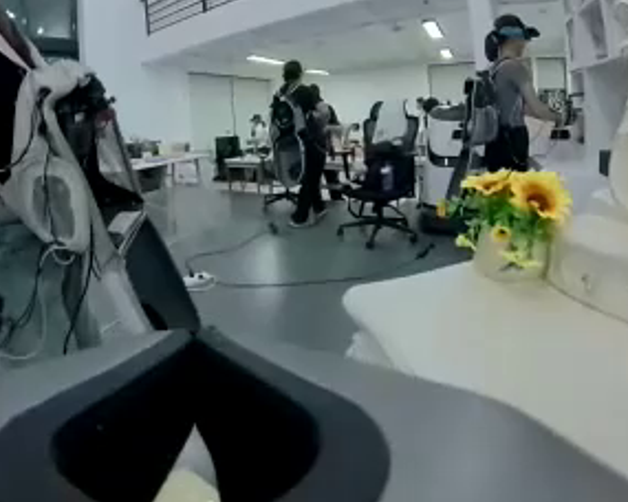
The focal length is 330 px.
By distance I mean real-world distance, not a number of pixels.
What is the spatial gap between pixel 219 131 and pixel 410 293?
217.05 inches

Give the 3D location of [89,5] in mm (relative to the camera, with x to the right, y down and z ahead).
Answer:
(-2919, -3359, 3092)

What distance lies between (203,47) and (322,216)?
297.5cm

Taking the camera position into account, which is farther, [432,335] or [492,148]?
[492,148]

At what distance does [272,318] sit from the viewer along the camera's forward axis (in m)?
1.771

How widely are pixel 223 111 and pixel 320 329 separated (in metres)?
4.805

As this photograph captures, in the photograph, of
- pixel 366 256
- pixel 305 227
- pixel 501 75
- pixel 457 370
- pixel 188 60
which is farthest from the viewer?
pixel 188 60

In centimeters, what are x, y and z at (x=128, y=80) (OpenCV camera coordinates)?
(-262.7, -248.7, 397.8)

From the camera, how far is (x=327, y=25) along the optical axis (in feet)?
12.152

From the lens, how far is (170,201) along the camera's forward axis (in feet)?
10.466

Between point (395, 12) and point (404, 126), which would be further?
point (395, 12)

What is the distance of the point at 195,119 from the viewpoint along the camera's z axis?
505.5cm

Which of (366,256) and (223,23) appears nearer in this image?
(366,256)

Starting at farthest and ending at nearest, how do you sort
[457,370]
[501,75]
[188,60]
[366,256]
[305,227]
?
[188,60], [305,227], [366,256], [501,75], [457,370]

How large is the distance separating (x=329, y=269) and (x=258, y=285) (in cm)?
49.5

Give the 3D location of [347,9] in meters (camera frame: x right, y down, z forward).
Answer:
(0.536, -2.632, 3.286)

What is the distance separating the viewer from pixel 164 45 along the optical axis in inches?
155.89

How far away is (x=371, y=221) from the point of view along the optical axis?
286.7 cm

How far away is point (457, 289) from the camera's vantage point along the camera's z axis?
513 mm

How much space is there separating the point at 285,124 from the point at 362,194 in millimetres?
844

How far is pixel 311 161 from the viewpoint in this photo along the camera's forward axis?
278.0cm

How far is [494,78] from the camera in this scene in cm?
168.7

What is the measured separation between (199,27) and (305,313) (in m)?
4.073
